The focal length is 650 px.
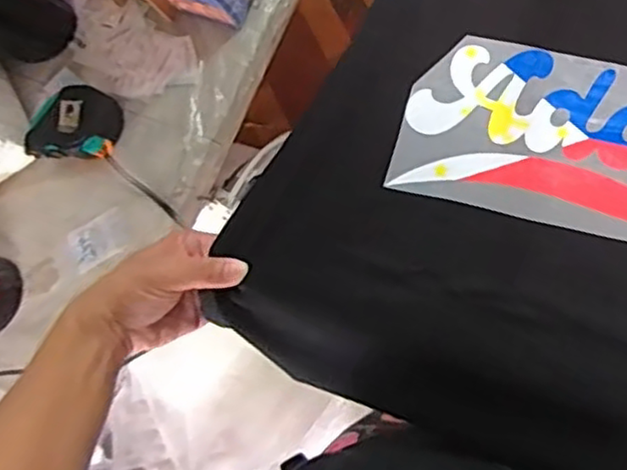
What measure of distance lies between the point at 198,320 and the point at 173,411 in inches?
20.35

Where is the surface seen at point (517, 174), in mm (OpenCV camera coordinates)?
(157, -45, 480)

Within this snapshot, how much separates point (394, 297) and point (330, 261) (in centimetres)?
5.5

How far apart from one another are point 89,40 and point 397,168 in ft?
1.448

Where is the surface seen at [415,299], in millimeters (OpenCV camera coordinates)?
(80, 47, 500)

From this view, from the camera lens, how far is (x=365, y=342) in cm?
50.8

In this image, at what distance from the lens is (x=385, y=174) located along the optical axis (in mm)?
512

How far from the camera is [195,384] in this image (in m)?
1.063

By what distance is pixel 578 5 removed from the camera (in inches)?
18.74

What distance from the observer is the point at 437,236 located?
0.496 metres

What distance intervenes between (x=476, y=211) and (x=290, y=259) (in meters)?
0.145

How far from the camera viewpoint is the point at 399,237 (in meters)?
0.505

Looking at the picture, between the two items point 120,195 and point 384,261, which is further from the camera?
point 120,195

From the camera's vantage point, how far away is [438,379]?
493mm

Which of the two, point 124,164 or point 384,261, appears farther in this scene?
point 124,164

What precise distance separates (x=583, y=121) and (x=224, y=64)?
1.347ft

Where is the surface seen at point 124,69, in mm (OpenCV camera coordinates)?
(-192, -185, 759)

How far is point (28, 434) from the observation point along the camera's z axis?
0.483 metres

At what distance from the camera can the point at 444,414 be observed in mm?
492

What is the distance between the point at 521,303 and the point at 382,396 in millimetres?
120
